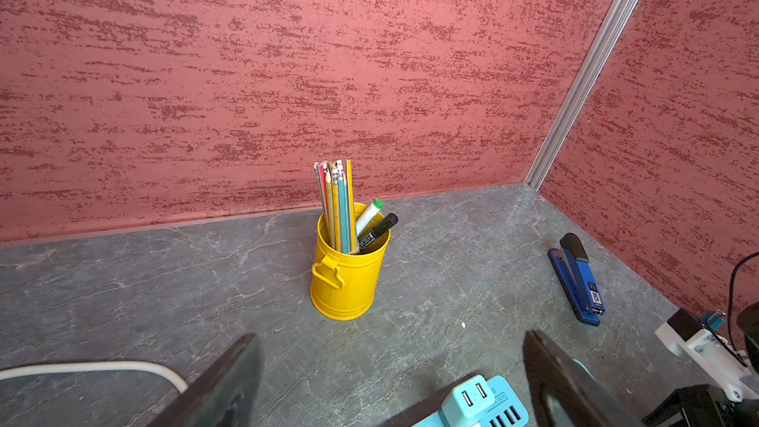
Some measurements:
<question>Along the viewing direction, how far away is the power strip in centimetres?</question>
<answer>32.0</answer>
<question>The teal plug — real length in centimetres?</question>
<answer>5.6</answer>
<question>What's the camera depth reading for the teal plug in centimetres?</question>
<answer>28.5</answer>
